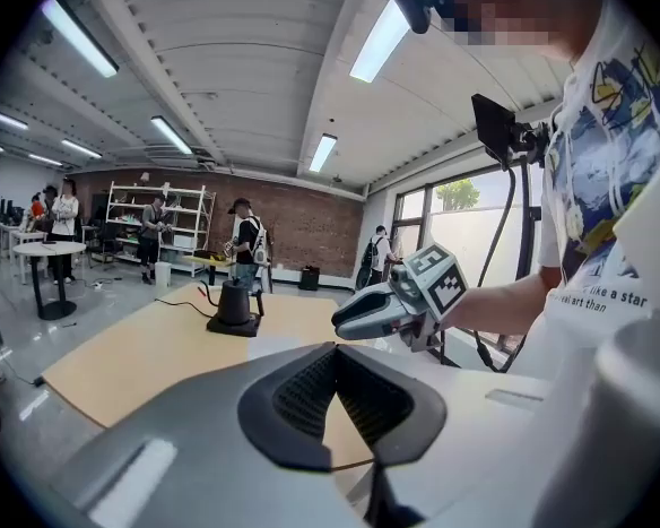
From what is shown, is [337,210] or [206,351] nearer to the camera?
[206,351]

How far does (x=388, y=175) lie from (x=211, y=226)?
424.6 centimetres

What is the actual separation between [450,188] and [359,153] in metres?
1.66

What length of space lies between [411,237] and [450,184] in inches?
47.56

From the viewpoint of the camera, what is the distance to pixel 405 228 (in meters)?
3.33

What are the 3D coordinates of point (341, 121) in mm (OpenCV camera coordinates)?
(150, -1954, 1926)

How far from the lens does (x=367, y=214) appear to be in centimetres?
426.3

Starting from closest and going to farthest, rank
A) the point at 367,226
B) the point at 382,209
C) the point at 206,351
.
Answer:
the point at 206,351, the point at 382,209, the point at 367,226

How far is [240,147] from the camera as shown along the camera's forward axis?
2.87 m

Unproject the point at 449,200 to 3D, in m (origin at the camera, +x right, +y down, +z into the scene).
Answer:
(1.899, -1.013, 2.287)

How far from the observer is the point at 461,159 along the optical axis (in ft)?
5.56

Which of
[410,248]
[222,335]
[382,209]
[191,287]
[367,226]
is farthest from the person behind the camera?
[367,226]

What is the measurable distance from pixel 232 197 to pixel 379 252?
3.63m

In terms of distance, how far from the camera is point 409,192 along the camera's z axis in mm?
3194

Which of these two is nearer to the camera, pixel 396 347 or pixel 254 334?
pixel 254 334

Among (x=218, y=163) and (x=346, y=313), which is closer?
(x=346, y=313)

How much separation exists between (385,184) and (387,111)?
189.1cm

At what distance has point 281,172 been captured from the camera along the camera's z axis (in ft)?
12.83

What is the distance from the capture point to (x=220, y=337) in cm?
54.5

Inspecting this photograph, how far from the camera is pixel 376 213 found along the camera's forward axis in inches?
150.90

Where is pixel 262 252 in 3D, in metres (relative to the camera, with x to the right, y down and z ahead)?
(-0.789, -0.132, 1.930)

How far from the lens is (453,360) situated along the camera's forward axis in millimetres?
1655

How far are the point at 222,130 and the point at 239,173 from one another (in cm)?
120.0
